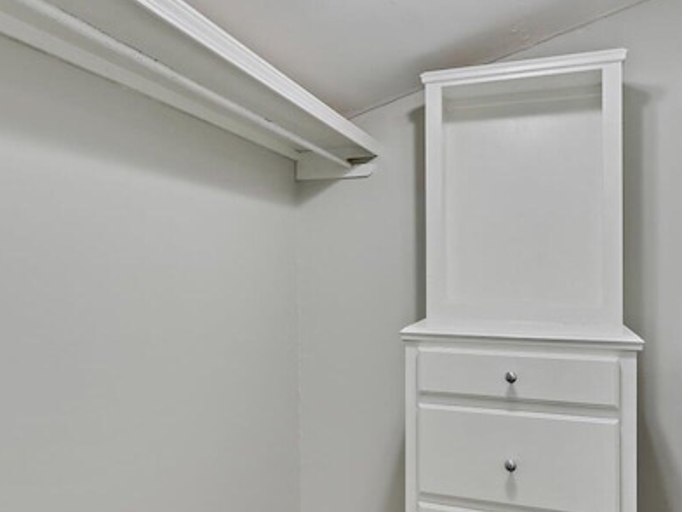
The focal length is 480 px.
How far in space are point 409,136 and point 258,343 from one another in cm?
96

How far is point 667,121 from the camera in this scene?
5.14 feet

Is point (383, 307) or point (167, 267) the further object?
point (383, 307)

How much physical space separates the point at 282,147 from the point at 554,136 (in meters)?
0.96

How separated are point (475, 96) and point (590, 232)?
603 millimetres

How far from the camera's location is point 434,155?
5.43ft

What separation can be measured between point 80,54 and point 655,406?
1891mm

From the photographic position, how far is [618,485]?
3.94 ft

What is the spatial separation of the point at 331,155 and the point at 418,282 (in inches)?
22.6

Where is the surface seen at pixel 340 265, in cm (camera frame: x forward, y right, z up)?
(195, 0, -4)

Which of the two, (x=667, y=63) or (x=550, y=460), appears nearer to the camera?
(x=550, y=460)

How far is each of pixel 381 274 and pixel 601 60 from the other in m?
1.00

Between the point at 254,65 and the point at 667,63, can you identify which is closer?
the point at 254,65

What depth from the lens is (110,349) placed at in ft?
3.69

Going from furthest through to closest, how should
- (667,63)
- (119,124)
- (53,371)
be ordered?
(667,63) → (119,124) → (53,371)

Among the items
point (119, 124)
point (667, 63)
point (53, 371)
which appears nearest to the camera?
point (53, 371)

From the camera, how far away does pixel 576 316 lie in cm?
151

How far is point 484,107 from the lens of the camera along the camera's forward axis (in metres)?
1.71

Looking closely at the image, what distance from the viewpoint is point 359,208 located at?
193 cm

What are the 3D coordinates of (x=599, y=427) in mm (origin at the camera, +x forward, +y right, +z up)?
(1225, 682, -453)

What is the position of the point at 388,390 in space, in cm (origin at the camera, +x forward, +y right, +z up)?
(185, 19, -53)

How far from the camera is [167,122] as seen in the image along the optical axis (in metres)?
1.34

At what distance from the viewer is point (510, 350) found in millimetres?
1314
